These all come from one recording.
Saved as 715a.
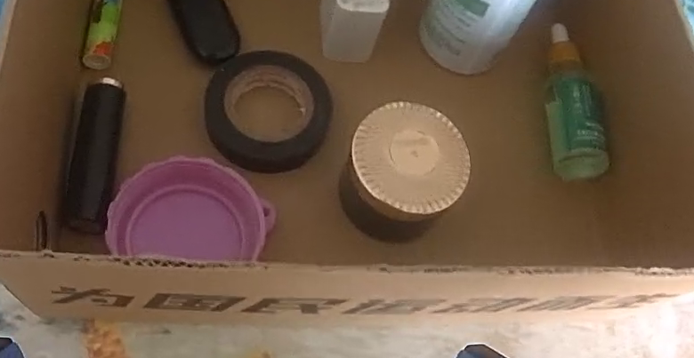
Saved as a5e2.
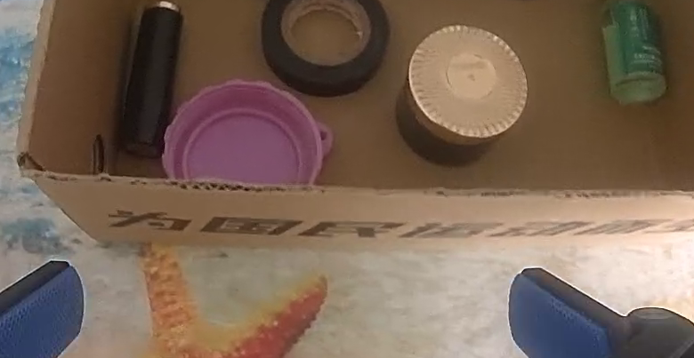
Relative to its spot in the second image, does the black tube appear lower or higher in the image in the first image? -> Lower.
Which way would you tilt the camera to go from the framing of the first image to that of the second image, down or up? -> Down.
